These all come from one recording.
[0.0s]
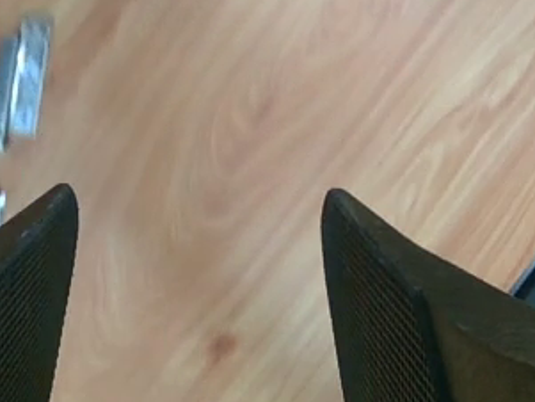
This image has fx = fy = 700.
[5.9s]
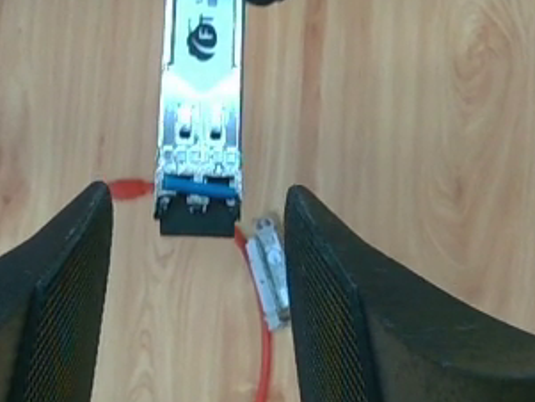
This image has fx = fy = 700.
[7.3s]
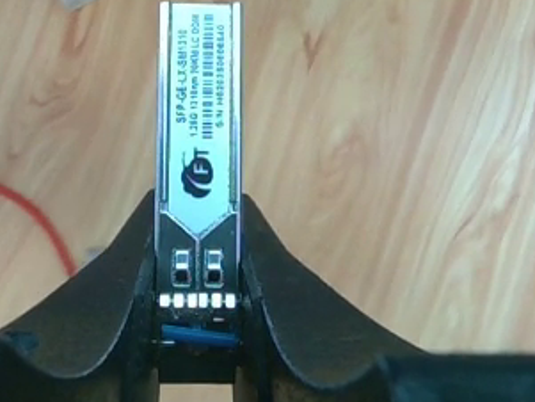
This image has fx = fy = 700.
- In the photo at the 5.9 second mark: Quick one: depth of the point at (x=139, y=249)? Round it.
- Roughly 50 cm.
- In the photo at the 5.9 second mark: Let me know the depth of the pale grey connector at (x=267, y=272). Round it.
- Estimated at 44 cm.
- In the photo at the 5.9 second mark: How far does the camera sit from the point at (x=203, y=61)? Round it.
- Somewhere near 11 cm.
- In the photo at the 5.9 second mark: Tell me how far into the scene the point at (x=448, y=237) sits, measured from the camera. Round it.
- Roughly 39 cm from the viewpoint.
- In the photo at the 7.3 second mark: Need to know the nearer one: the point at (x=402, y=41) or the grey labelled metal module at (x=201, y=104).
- The closer one is the grey labelled metal module at (x=201, y=104).
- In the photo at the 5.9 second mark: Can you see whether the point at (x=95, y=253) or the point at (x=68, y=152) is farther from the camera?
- The point at (x=68, y=152) is more distant.
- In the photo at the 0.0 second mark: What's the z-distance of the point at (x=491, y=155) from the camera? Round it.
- Around 38 cm.
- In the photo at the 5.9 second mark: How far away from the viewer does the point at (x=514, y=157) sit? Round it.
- Roughly 37 cm.
